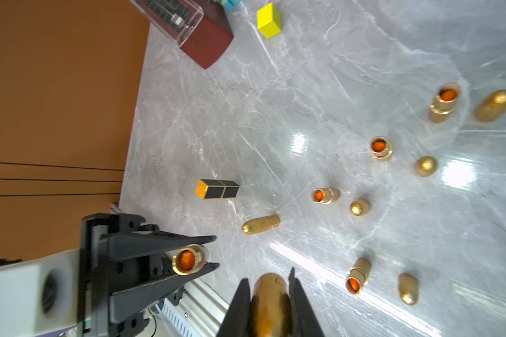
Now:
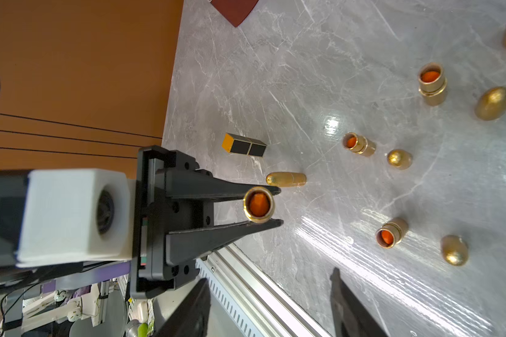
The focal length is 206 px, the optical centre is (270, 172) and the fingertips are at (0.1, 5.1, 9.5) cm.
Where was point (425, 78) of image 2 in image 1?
[375, 147]
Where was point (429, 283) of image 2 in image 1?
[390, 318]
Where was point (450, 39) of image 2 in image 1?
[391, 108]
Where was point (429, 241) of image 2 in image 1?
[388, 279]
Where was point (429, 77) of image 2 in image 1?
[378, 147]
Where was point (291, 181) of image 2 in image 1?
[266, 225]
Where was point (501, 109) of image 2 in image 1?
[432, 171]
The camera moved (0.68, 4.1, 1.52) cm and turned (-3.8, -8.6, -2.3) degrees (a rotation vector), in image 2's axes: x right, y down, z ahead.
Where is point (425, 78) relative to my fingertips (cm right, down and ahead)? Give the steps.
Match in image 1: (375, 147)
Lens distortion: small, but non-square pixels can throw off triangulation
Depth by eye ~ 16.9 cm
Right of the camera ~ 12.8 cm
Down from the camera ~ -7.2 cm
Offset = (right, down, depth) - fingertips = (12.8, -7.2, 16.9) - (0.1, 5.1, 9.5) = (12.7, -12.3, 7.4) cm
If I closed now, would that point be between the fingertips? no
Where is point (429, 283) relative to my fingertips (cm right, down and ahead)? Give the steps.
Match in image 1: (390, 318)
Lens distortion: small, but non-square pixels can throw off triangulation
Depth by eye ~ 20.5 cm
Right of the camera ~ 15.9 cm
Down from the camera ~ 10.4 cm
Offset = (right, down, depth) - fingertips = (15.9, 10.4, 20.5) - (0.1, 5.1, 9.5) = (15.8, 5.3, 11.0) cm
If I closed now, would that point be between the fingertips? no
